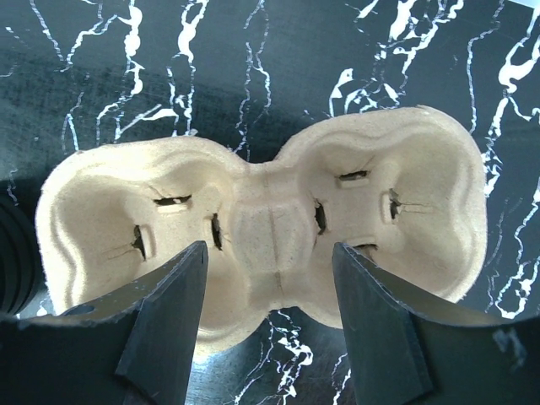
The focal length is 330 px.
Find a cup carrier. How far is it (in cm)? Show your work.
Pixel: (270, 211)
Edge pixels: (43, 267), (485, 211)
Apparent span = sqrt((485 - 43)**2 + (267 - 211)**2) = 446 px
Physical span ~ 19.6 cm
Depth = focal length * physical span / apparent span = 330 * 19.6 / 446 = 14.5 cm
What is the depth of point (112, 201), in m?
0.160
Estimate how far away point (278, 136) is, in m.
0.223
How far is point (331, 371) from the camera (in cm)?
25.4
